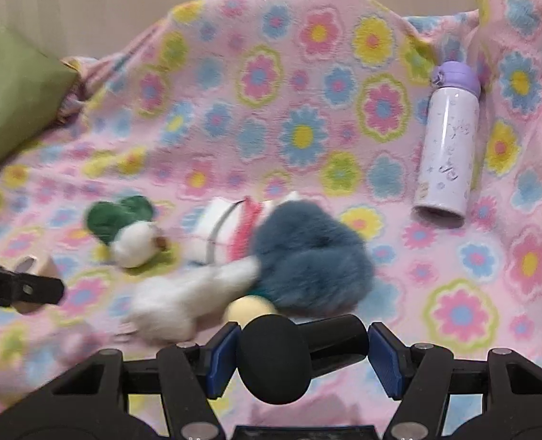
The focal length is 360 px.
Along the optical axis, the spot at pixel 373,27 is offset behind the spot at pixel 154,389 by 297 mm.
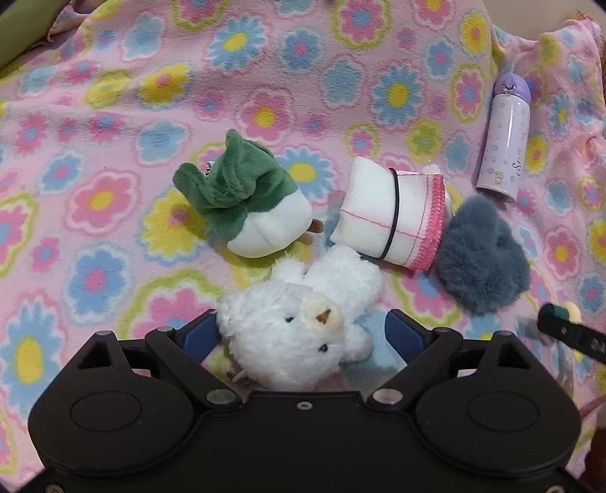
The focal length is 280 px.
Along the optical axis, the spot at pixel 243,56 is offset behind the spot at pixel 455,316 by 39 mm.
